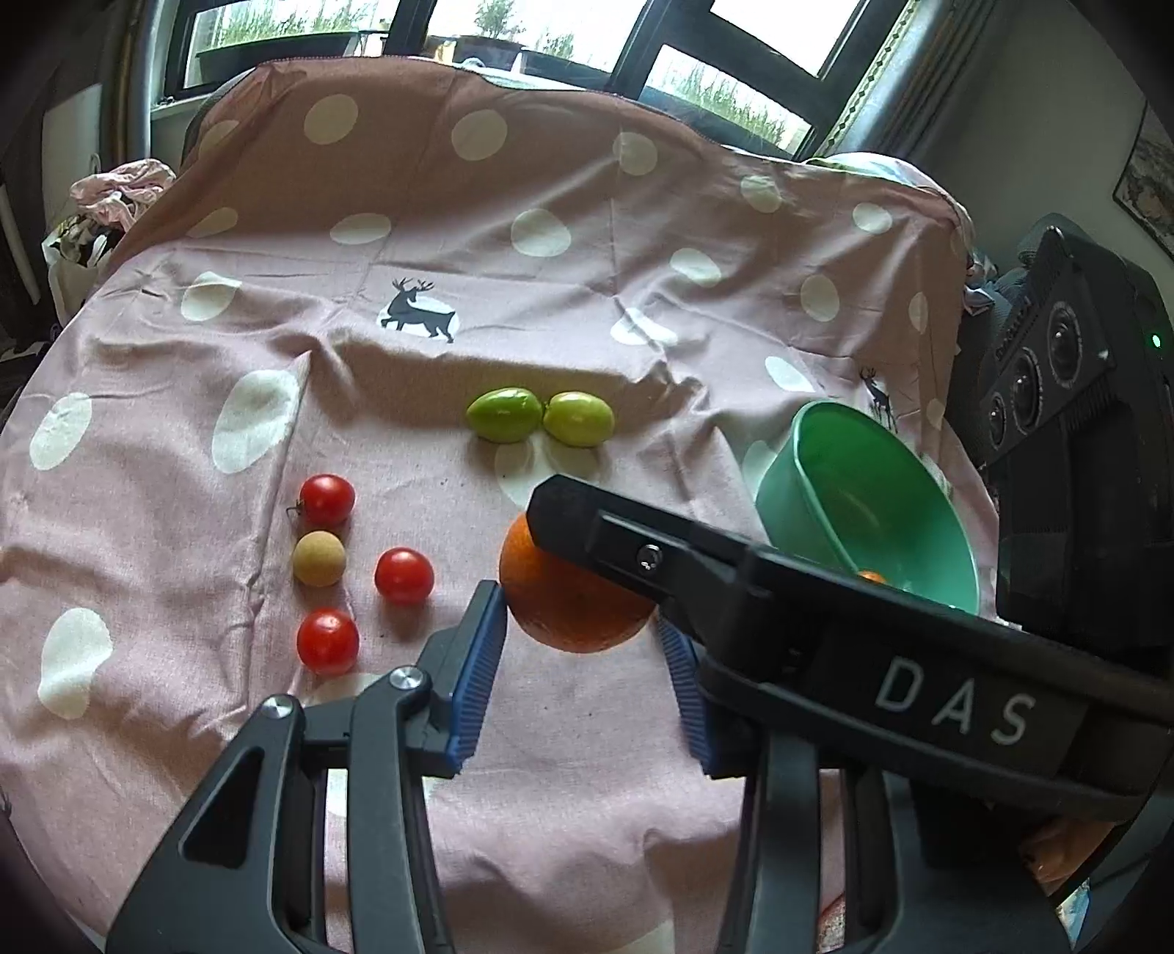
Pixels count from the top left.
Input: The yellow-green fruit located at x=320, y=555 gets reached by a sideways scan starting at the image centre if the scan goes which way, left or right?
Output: left
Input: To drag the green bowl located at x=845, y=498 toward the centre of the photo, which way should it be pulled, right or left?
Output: left
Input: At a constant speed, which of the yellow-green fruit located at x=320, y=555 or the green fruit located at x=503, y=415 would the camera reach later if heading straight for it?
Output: the green fruit
